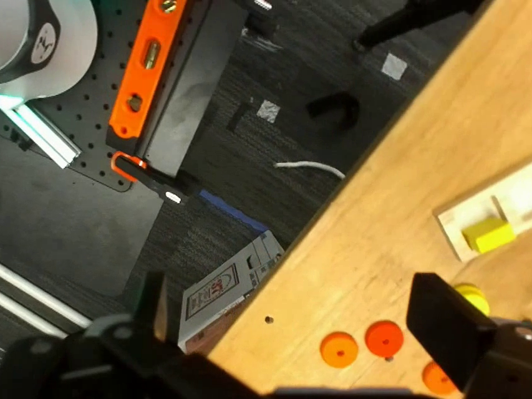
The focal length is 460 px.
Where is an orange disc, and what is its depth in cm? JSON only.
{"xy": [339, 345], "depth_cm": 46.6}
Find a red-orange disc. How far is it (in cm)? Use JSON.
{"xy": [430, 376], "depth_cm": 47.1}
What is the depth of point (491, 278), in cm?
44.5
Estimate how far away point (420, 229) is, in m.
0.436
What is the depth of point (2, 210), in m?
0.603
